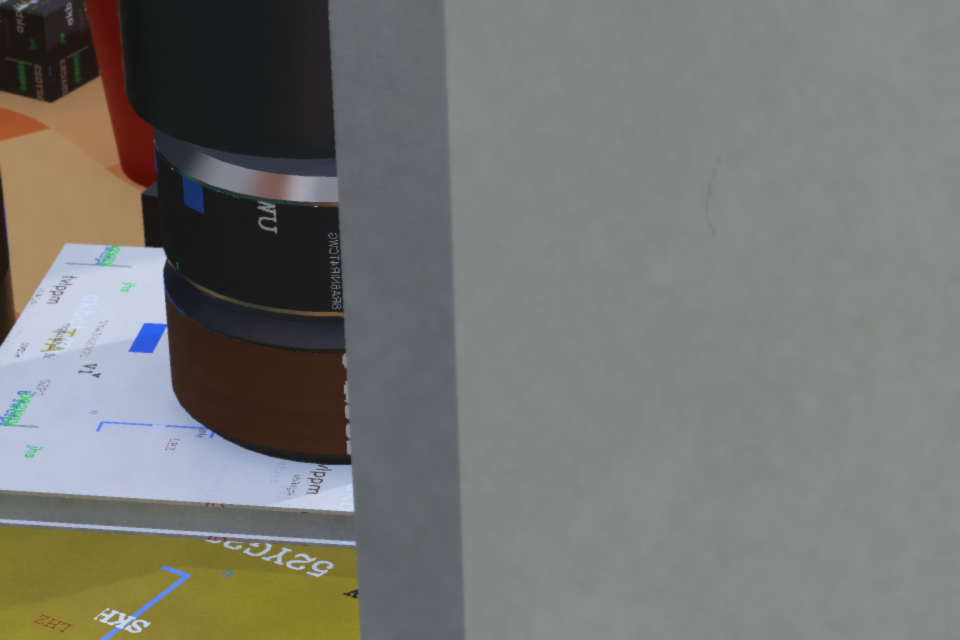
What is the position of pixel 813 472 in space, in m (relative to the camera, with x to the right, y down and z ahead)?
(0.040, 0.018, 0.386)

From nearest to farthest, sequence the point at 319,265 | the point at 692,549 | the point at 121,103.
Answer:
the point at 692,549, the point at 319,265, the point at 121,103

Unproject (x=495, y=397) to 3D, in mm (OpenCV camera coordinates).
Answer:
(2, 8, 347)

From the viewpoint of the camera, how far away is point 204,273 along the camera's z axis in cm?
70.0

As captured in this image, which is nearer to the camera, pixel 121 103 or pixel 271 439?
pixel 271 439

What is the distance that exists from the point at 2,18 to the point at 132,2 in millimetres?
318

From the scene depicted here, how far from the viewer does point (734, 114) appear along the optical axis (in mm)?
355

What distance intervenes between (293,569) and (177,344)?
6.3 centimetres

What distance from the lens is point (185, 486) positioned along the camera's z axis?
2.314 feet

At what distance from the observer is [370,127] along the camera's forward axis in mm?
340

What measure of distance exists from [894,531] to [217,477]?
327mm

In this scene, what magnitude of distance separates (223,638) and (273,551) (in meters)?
0.04

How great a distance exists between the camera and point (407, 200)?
339 millimetres

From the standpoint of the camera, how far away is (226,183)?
0.69m

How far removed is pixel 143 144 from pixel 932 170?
584 millimetres

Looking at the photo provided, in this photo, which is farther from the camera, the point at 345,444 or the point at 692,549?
the point at 345,444

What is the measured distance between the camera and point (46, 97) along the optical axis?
1.01 metres

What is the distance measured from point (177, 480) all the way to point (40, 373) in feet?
0.21

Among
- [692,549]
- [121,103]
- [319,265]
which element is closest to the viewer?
[692,549]

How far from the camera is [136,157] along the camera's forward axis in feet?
3.11

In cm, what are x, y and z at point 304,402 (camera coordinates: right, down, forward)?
(-3.8, 1.8, 70.1)

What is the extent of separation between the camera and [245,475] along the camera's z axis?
2.326 ft
